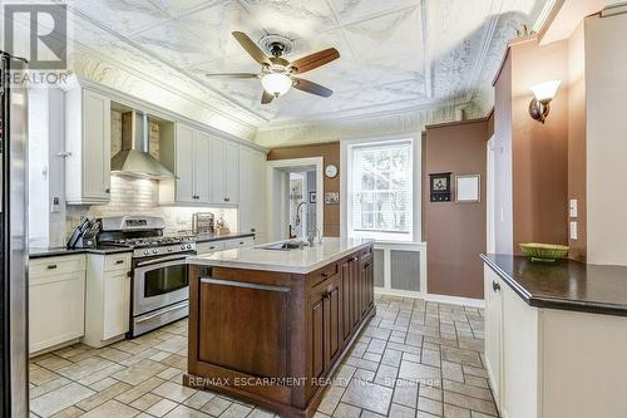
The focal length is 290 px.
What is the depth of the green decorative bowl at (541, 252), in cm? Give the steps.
Edges: (520, 249), (568, 253)
Physical size ~ 32.4 cm
Apparent size = sqrt((568 - 520)**2 + (253 - 249)**2) = 48 px
Distance = focal length * physical size / apparent size = 290 * 32.4 / 48 = 195.8 cm
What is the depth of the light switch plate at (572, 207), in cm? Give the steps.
Edges: (573, 198), (573, 217)
Physical size ~ 13.2 cm
Apparent size = 217 - 198 = 19 px
Distance = focal length * physical size / apparent size = 290 * 13.2 / 19 = 201.5 cm
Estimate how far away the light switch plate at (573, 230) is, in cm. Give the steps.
Edges: (573, 220), (573, 239)
Physical size ~ 13.3 cm
Apparent size = 239 - 220 = 19 px
Distance = focal length * physical size / apparent size = 290 * 13.3 / 19 = 203.0 cm
